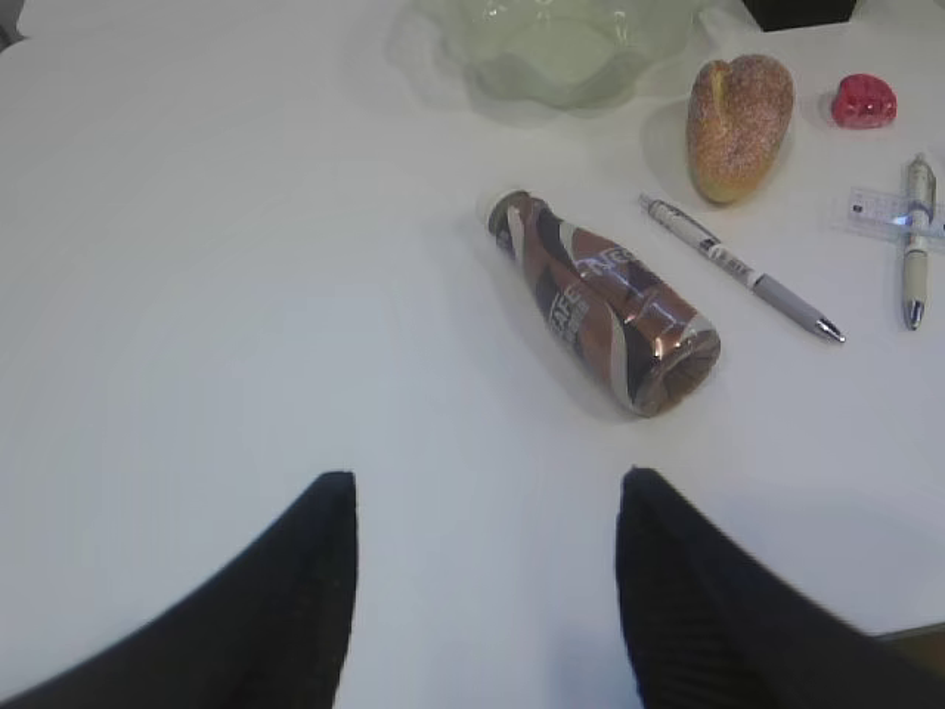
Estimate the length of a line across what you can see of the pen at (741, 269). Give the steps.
Physical span: about 14.9 cm
Opposite edges: (641, 196), (841, 342)
Apparent span = sqrt((841 - 641)^2 + (342 - 196)^2) = 248 px
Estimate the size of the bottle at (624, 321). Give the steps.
Physical span: about 15.3 cm
Opposite edges: (501, 198), (692, 389)
Apparent span = sqrt((692 - 501)^2 + (389 - 198)^2) = 270 px
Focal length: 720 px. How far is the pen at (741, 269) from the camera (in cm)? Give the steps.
Depth = focal length * physical span / apparent span = 720 * 14.9 / 248 = 43.3 cm
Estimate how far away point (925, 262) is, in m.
0.414
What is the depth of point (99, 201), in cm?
49.5
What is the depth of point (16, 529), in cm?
35.7
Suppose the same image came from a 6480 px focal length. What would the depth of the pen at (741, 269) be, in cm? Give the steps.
Depth = focal length * physical span / apparent span = 6480 * 14.9 / 248 = 389.3 cm
